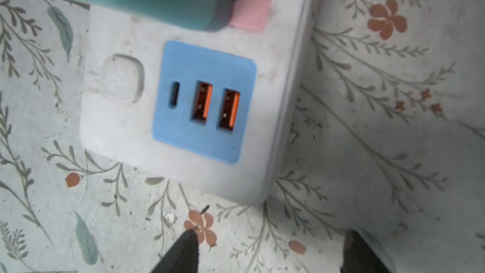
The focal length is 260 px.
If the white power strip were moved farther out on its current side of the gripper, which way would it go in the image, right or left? left
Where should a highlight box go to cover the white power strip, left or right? left
